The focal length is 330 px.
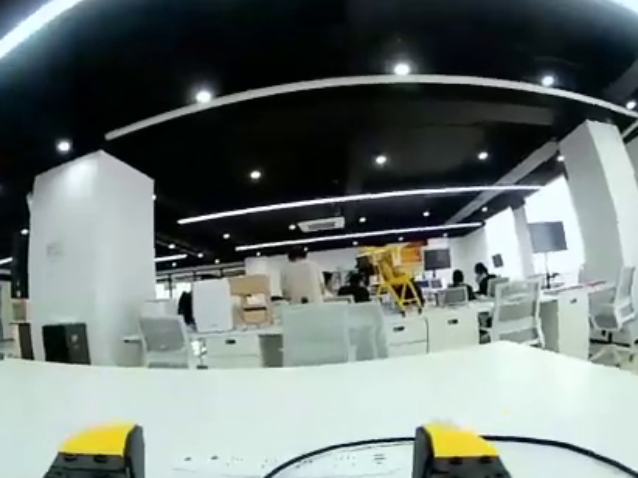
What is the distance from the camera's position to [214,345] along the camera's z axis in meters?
2.14

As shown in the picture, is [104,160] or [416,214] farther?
[416,214]

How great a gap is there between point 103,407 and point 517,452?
0.70 m

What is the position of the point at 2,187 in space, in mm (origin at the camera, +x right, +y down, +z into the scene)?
(-4236, -876, 2866)

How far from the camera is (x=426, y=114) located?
3.40 m

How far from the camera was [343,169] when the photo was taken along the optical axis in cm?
469.2

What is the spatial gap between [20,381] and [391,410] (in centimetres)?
100.1

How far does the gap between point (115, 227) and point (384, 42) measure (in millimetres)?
2888

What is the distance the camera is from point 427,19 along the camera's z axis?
6.785ft

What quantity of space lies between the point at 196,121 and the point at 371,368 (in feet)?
10.38

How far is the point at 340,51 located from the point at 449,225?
396.0cm

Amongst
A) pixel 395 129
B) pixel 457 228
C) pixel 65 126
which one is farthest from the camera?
pixel 457 228

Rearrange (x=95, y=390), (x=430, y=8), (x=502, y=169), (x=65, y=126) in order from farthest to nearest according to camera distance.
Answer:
(x=502, y=169) > (x=65, y=126) > (x=430, y=8) > (x=95, y=390)

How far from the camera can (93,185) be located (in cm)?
240.8

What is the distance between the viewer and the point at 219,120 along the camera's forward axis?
10.500 feet

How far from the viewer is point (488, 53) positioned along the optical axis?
2.38 metres

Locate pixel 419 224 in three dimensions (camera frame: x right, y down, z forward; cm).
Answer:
(177.1, -27.7, 557.3)

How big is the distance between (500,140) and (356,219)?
2709 mm

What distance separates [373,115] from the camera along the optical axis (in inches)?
135.38

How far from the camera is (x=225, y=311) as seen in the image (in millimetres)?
2293

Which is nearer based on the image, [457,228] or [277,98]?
[277,98]

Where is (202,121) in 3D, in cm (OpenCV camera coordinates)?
(-118.6, -126.5, 315.8)

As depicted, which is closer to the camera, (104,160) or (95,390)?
(95,390)
